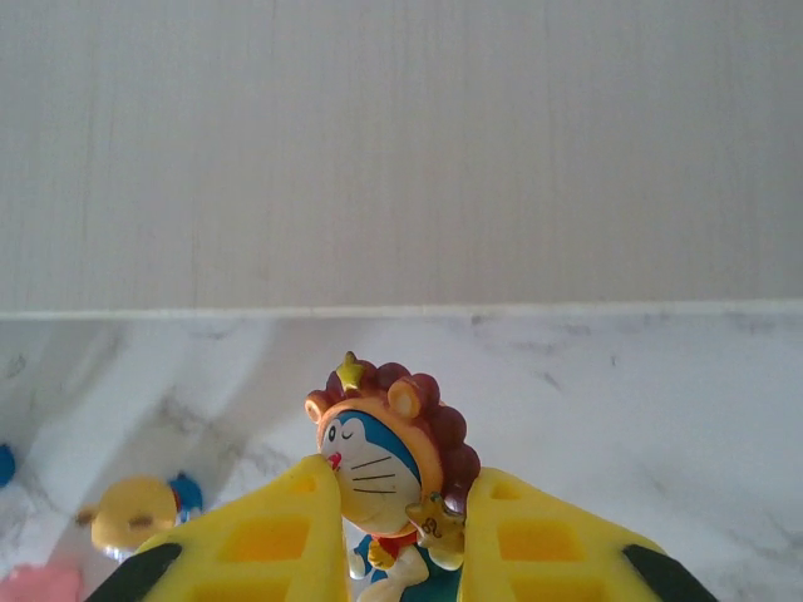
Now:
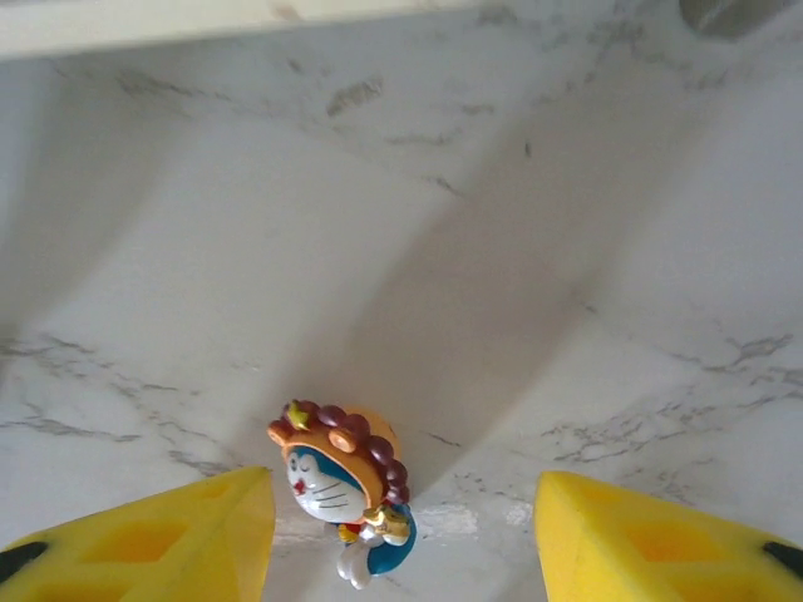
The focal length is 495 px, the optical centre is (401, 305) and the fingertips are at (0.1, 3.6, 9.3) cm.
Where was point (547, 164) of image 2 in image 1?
[628, 371]
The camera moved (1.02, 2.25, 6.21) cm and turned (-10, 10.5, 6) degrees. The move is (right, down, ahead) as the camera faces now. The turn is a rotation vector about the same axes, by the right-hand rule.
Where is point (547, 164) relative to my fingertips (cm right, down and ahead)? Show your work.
Match in image 1: (628, 371)
Lens distortion: small
Corrected for the turn = (628, 371) rotated by (10, -10.5, -6) degrees = (526, 265)
Disparity in y = 265 - 164 = 101 px
Pixels from centre = 265 - 305 = -40 px
Depth = (focal length · move down - pixels from centre · move ahead) / disparity = (495 · 2.25 - (-40) · 6.21) / 101 = (1113.75 - (-248.4)) / 101 = 1362.15 / 101 = 13.5 cm
Right of the camera = (x - centre x) · depth / focal length = (547 - 401) · 13.5 / 495 = 4.0 cm
Down from the camera = (y - centre y) · depth / focal length = (164 - 305) · 13.5 / 495 = -3.8 cm
From the fingertips = (right, down, depth) - fingertips = (4.0, -3.8, 13.5) - (0.1, 3.6, 9.3) = (3.9, -7.4, 4.2) cm
Between the fingers? no
